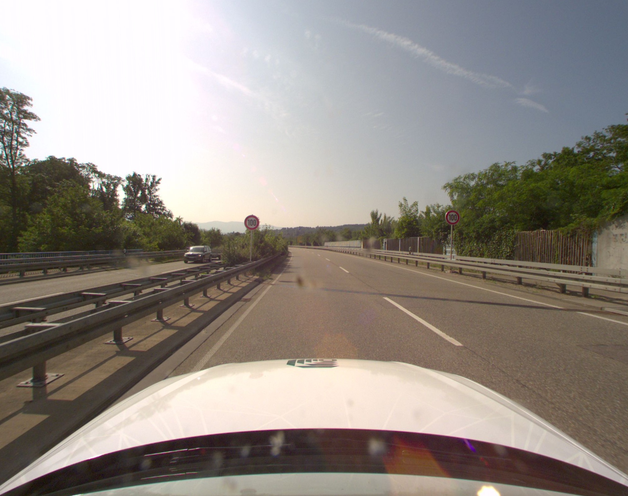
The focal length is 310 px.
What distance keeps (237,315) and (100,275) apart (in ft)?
48.7

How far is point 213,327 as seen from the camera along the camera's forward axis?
19.1 ft

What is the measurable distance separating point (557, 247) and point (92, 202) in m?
31.7

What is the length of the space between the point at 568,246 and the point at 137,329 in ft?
49.0

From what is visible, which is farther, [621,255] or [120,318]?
[621,255]

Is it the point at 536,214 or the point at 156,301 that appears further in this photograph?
the point at 536,214

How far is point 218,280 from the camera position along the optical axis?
28.4 ft

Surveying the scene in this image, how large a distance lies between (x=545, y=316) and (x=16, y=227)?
2554 inches

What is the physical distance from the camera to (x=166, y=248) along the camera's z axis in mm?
36245

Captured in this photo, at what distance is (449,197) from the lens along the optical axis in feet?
64.1

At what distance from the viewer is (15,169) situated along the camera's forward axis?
45396 millimetres

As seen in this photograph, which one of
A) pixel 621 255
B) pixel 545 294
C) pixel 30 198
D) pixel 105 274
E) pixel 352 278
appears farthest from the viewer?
pixel 30 198

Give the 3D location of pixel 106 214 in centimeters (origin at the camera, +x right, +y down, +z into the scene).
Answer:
(-1737, -281, 2517)

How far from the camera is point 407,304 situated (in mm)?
7903

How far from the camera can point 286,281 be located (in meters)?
13.6

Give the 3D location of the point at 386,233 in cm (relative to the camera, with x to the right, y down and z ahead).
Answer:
(956, -184, 4102)

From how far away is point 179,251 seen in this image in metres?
33.8

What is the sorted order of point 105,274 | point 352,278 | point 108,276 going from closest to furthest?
point 352,278
point 108,276
point 105,274

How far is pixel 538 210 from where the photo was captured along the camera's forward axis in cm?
1596

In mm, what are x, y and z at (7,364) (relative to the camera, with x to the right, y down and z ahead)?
(-2573, 960, 2529)

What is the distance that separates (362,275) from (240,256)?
20.6 ft

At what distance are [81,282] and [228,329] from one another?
12.5 meters

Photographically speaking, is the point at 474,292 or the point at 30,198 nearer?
the point at 474,292
